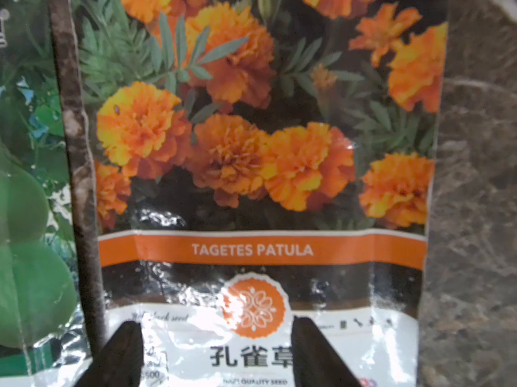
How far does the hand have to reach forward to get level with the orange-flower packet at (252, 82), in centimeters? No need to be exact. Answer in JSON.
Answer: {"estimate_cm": 3}
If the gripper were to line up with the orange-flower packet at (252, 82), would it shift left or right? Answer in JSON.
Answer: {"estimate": "right"}
